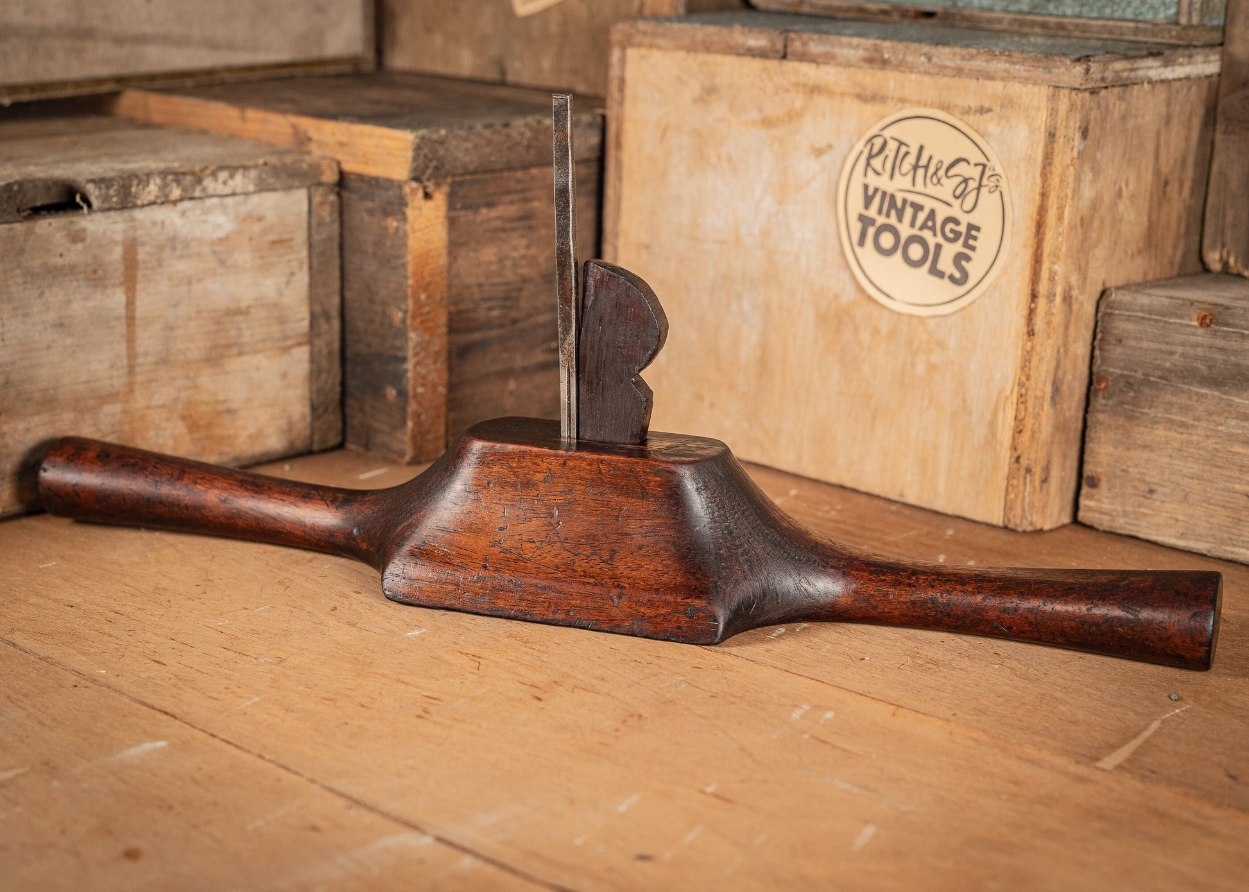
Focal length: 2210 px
Q1. How far away does the round paper logo sticker sit from the point where this was shot?
A1. About 88.1 cm.

Q2. camera to the wooden box lid near (x=922, y=47) longer than camera to the wooden router plane? Write 1 for yes and 0 for no.
A2. 1

Q3. Can you tell if pixel (x=353, y=452) is closer to the camera than pixel (x=576, y=617)? Write 1 for yes and 0 for no.
A3. 0

Q4. How far into the scene is the wooden crate near (x=794, y=278), counting from the camera?
A4. It's roughly 92.4 cm from the lens.

